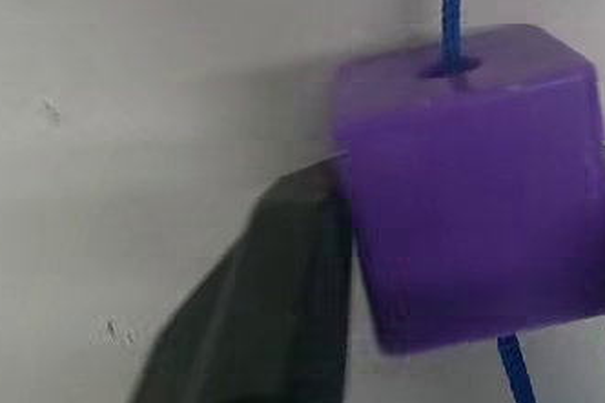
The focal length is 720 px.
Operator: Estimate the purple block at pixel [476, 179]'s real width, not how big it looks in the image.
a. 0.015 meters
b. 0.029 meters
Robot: b
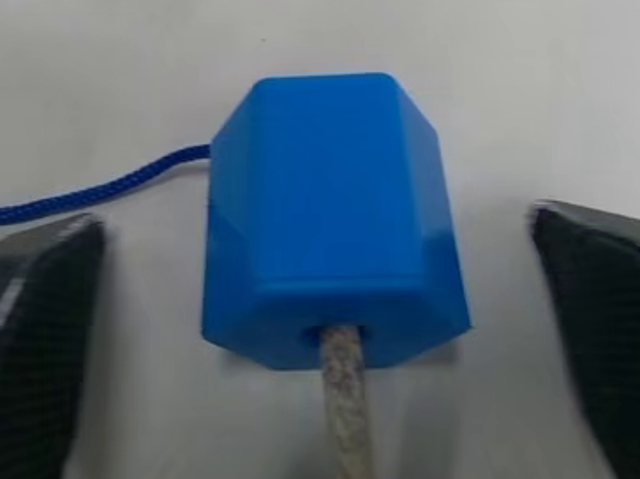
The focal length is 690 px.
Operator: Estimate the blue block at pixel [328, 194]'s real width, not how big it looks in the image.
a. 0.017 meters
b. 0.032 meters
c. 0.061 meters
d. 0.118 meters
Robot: b
